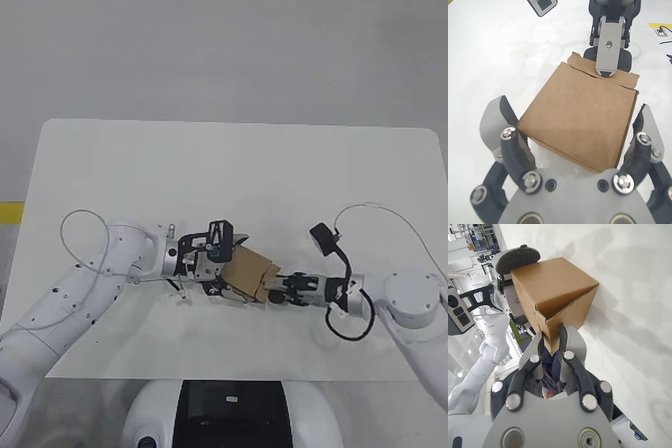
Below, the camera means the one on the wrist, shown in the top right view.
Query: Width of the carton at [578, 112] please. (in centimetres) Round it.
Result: Close to 9 centimetres.
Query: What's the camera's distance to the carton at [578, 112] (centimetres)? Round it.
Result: Approximately 11 centimetres.
